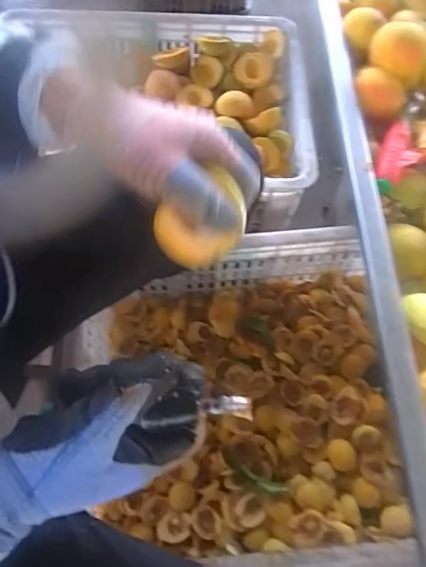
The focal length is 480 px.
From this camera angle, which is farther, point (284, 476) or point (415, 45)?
point (284, 476)

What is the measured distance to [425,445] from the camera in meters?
0.381

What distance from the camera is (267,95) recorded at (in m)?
0.782

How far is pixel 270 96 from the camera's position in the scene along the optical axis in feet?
2.562

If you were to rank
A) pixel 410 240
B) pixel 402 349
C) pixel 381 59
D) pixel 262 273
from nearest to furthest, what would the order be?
pixel 402 349
pixel 410 240
pixel 381 59
pixel 262 273

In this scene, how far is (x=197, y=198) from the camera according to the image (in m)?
0.294

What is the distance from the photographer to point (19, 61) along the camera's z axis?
0.307 m

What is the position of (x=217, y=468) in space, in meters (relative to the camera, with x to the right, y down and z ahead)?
(0.006, 0.222, 0.688)

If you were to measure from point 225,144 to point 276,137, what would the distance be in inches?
18.70

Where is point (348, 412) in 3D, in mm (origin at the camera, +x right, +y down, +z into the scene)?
(169, 150, 659)

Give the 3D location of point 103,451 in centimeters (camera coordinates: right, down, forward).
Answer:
(-6.3, 9.0, 30.7)

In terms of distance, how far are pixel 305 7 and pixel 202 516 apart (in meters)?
1.174

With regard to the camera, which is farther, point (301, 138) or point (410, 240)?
point (301, 138)

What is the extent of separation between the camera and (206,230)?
31.0 cm

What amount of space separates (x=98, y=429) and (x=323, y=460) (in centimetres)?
42.9

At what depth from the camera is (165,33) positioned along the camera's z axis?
32.19 inches

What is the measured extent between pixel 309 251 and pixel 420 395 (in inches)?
12.09

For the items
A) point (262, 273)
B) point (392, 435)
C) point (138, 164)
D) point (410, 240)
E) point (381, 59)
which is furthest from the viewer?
point (262, 273)

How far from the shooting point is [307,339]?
0.698 metres

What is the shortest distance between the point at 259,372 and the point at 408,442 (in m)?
0.340

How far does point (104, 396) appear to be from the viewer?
1.005 ft

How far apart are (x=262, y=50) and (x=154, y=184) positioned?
615 mm

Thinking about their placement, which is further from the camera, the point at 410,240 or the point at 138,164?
the point at 410,240
